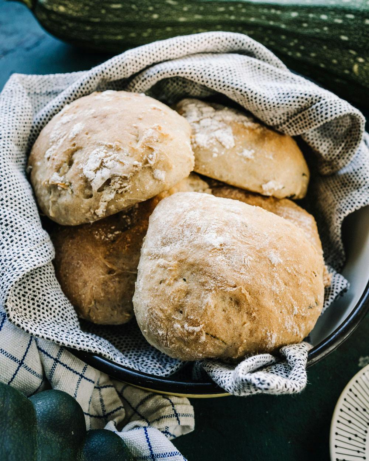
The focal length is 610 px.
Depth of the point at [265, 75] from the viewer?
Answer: That's 44.0 cm.
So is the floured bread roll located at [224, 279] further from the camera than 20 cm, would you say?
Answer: yep
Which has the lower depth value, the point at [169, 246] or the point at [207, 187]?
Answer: Closer: the point at [169, 246]
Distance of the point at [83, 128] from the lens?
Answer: The depth is 38.0 cm.
